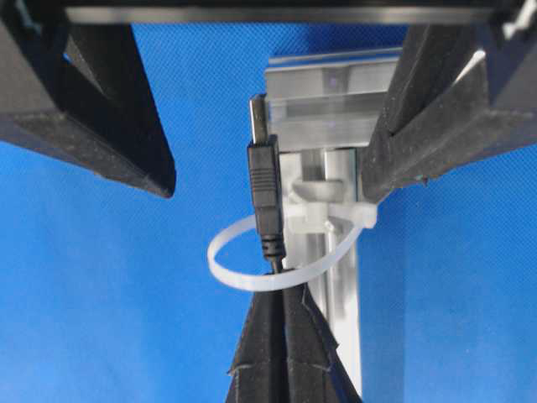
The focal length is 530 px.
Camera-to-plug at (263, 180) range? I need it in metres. ~0.144 metres
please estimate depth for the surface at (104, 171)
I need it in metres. ~0.119 metres
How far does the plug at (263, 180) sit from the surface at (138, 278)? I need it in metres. ~0.126 metres
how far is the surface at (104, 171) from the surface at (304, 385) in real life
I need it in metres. ~0.074 metres
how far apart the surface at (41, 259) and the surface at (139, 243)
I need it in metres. ~0.049 metres
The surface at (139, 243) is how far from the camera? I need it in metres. ~0.239 metres
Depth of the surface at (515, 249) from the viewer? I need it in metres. ~0.224 metres
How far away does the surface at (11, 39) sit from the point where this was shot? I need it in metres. ~0.070 metres
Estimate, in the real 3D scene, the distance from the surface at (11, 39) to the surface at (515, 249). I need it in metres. ~0.209 metres
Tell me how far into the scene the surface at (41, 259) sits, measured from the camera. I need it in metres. ~0.247 metres
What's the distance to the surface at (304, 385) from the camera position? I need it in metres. ~0.140 metres
